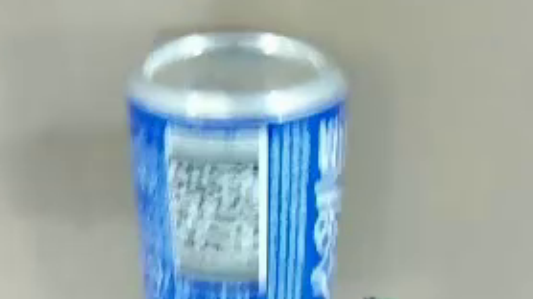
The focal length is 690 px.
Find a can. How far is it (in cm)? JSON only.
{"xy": [236, 114], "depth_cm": 14.6}
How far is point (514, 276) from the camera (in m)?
0.216
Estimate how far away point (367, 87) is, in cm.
19.5
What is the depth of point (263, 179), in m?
0.152
